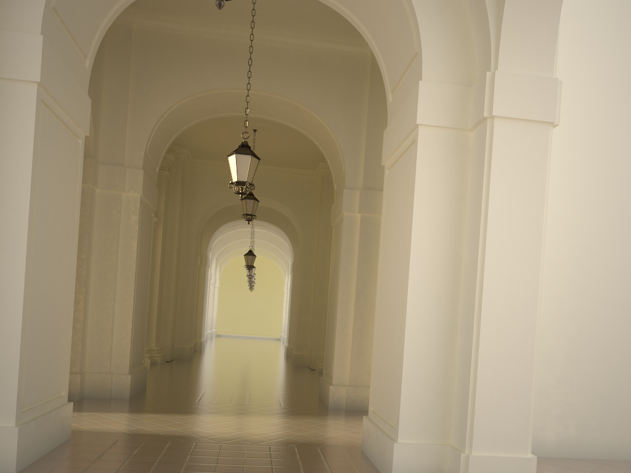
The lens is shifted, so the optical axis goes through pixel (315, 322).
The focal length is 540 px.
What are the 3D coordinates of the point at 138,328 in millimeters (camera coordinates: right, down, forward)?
(-3272, 111, 9968)

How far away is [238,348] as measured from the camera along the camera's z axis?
2591 cm

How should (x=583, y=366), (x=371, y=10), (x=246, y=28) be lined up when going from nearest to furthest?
(x=371, y=10)
(x=583, y=366)
(x=246, y=28)

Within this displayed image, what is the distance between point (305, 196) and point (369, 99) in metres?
8.61

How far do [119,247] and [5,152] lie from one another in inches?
178

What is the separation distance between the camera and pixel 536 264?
5.08 meters

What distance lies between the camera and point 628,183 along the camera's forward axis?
7.11 m

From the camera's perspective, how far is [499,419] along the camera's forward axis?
5.05m

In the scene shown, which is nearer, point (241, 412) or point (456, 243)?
point (456, 243)

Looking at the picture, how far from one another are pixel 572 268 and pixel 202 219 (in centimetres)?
1369

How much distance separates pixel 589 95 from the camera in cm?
704

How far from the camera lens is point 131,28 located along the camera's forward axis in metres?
9.27

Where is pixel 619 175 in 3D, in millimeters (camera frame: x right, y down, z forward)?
(3996, -1937, 7091)

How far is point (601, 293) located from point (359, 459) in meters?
3.88

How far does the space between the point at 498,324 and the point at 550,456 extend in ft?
9.68

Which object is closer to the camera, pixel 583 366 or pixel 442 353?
pixel 442 353

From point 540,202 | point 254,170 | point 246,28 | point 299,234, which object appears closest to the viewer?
point 540,202

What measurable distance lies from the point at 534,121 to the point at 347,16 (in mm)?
2937

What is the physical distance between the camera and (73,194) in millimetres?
6080

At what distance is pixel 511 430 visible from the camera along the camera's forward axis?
5.06 m

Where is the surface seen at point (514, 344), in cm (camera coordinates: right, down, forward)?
(187, 21, 506)

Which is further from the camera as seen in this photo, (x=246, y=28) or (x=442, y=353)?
(x=246, y=28)

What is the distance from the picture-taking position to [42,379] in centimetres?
552
